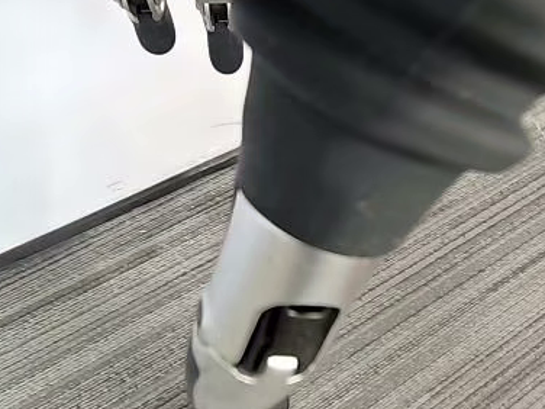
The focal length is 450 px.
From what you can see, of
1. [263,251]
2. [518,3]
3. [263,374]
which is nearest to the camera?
[518,3]

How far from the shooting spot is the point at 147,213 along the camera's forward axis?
1.948 ft

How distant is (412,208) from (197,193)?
0.563m

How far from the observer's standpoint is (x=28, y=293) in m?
0.540

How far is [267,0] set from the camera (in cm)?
5.2

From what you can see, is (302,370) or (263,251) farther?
(302,370)

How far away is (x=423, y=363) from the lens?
2.108ft

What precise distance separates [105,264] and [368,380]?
1.223 ft

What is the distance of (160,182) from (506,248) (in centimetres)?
52.9

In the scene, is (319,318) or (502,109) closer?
(502,109)

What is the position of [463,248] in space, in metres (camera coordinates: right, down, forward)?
(0.285, 0.065, 0.698)

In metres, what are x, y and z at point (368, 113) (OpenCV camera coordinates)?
(0.011, -0.011, 0.054)

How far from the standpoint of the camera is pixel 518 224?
732 mm

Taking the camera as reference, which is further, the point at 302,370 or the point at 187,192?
the point at 187,192

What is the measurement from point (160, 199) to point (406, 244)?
0.359 metres

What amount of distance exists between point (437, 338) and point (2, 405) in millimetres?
549

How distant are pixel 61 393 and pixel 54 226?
19.1 cm

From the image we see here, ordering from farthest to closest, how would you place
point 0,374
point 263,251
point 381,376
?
point 381,376 > point 0,374 > point 263,251

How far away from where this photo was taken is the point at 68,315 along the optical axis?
1.792 ft

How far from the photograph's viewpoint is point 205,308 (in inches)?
4.01

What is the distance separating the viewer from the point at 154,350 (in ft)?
1.842

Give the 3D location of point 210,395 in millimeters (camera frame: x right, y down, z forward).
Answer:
(-16, 50, 122)

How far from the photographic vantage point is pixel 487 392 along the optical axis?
65.7 cm
